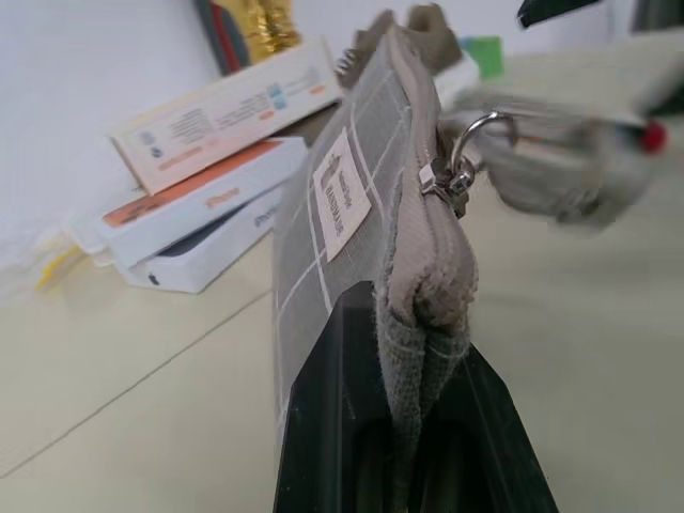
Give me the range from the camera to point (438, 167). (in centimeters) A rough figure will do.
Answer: 8 centimeters, roughly.
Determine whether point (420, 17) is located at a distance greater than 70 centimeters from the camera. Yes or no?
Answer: no
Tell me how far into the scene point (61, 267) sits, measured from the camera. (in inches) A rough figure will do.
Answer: I'd say 16 inches.
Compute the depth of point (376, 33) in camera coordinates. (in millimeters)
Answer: Point (376, 33) sits about 432 millimeters away.
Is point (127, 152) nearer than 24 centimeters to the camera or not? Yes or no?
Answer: no
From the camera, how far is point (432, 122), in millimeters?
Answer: Estimated at 102 millimeters.
